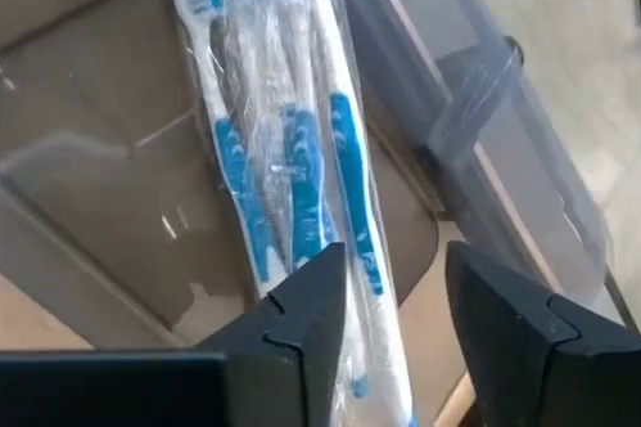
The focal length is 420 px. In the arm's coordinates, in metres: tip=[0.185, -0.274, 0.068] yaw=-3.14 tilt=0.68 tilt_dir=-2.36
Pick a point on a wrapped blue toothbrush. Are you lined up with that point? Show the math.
Wrapped blue toothbrush: pixel (293, 208)
Spot straight below the gripper: (370, 259)
Offset right in the picture ~ -0.018 m
Offset up in the picture ~ 0.015 m
Picture right, in the arm's axes = (cos(yaw), sin(yaw)) = (cos(-3.14), sin(-3.14)) = (-1.000, -0.002)
Picture up, in the arm's axes = (-sin(yaw), cos(yaw)) = (0.002, -1.000)
Move = offset right * picture right + offset up * picture up = -0.018 * (-1.000, -0.002) + 0.015 * (0.002, -1.000) = (0.018, -0.015) m
Target = tip + move = (0.185, -0.274) + (0.018, -0.015) = (0.203, -0.289) m
Distance to move = sqrt(0.018**2 + (-0.015)**2) = 0.023 m
Lined up (within 0.02 m)? 0.023 >= 0.02, so no
